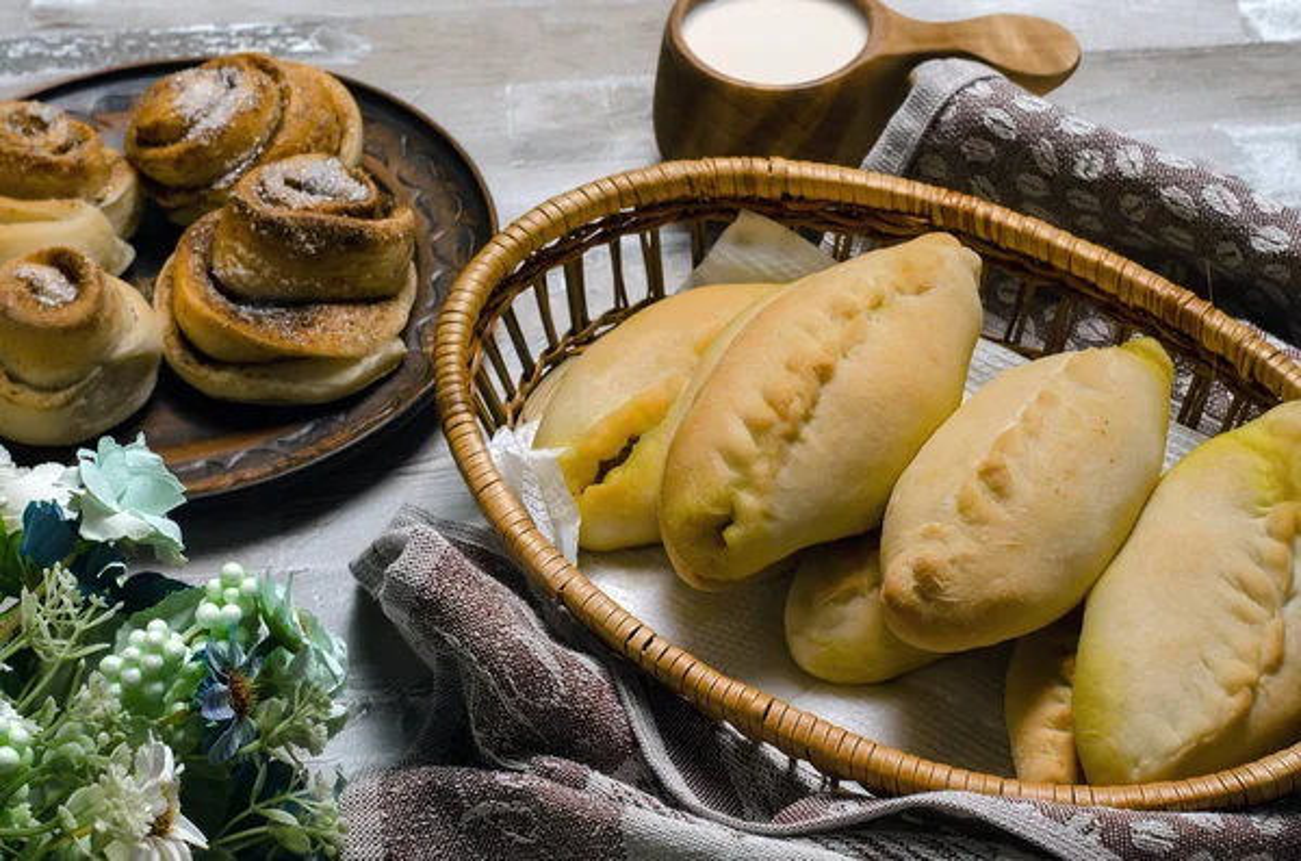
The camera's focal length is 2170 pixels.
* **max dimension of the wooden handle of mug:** 3 in.
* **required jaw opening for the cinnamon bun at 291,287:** 3 in.
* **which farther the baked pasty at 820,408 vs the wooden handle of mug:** The wooden handle of mug.
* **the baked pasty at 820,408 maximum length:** 5 in.
